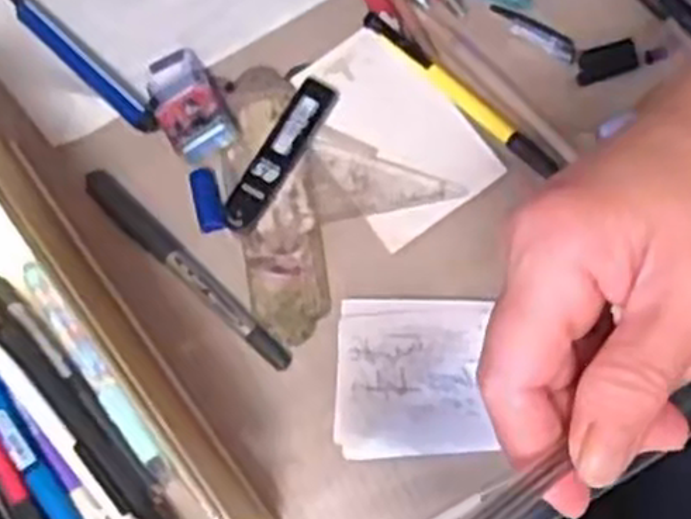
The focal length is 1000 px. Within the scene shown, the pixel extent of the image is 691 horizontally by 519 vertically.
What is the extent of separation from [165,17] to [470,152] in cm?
17.8

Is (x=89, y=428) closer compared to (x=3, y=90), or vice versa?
(x=89, y=428)

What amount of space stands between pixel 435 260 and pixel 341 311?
2.03 inches

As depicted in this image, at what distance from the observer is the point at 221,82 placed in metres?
0.537

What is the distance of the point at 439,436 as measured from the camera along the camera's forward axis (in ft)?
1.488

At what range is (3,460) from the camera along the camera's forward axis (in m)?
0.460

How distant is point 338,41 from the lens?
534mm

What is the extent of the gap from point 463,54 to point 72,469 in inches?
10.78

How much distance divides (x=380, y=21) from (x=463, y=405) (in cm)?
19.9

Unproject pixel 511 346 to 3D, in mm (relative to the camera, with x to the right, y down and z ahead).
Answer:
(43, 22, 254)

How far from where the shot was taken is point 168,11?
550mm

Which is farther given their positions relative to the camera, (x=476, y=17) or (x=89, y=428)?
(x=476, y=17)

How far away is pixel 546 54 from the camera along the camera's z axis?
516mm

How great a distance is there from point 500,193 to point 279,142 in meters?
0.110

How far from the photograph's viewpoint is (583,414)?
0.251m

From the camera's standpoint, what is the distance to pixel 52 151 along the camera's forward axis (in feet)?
1.730

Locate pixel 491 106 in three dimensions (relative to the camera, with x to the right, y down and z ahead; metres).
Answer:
(0.073, -0.076, 0.502)

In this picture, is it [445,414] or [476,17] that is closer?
[445,414]

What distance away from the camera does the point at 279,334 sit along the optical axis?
1.589 feet

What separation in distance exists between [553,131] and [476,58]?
0.185 ft

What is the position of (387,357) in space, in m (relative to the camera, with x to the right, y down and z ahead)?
(0.020, 0.046, 0.469)
